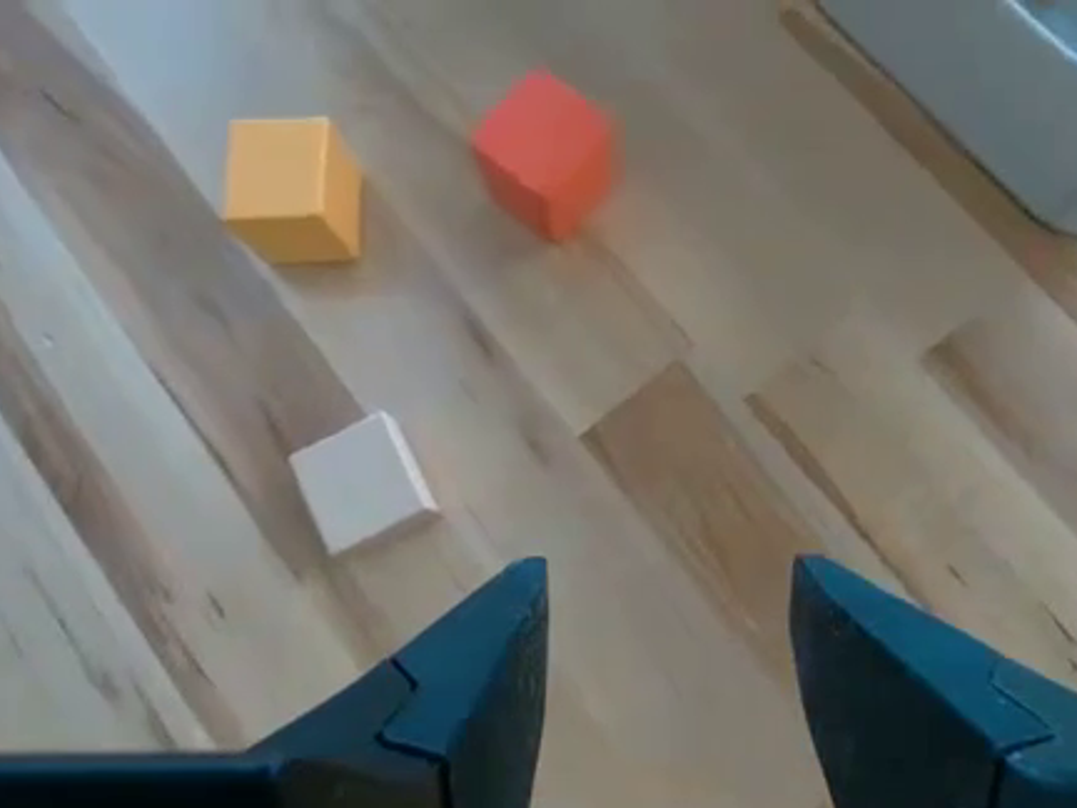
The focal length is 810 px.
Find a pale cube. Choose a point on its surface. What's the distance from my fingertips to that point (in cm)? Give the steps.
Where the fingertips would meet: at (680, 589), depth ≈ 10.9 cm
Pale cube: at (365, 480), depth ≈ 22.1 cm
Forward = object depth - fingertip depth = 22.1 - 10.9 = 11.2 cm
Right of the fingertips ≈ -7.5 cm
Down from the fingertips ≈ -1.1 cm
Distance = sqrt(forward^2 + right^2 + down^2) = sqrt(11.2^2 + (-7.5)^2 + (-1.1)^2) = 13.5 cm
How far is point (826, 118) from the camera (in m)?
0.248
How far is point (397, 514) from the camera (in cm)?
22.0
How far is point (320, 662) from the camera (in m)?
0.223
